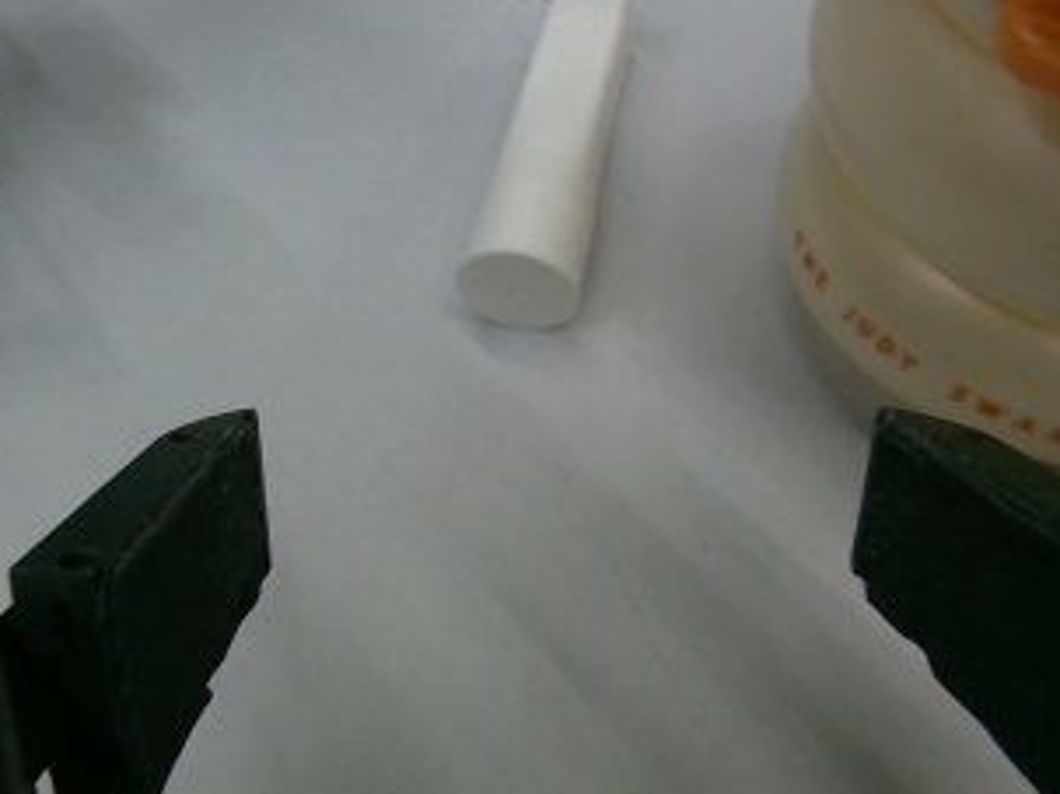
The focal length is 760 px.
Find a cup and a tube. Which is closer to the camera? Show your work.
Cup: at (1012, 243), depth ≈ 9.2 cm
Tube: at (554, 152), depth ≈ 15.3 cm
Depths: 9.2 < 15.3
Closer: cup
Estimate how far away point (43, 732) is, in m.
0.065
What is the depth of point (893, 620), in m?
0.089
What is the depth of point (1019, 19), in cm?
7.0
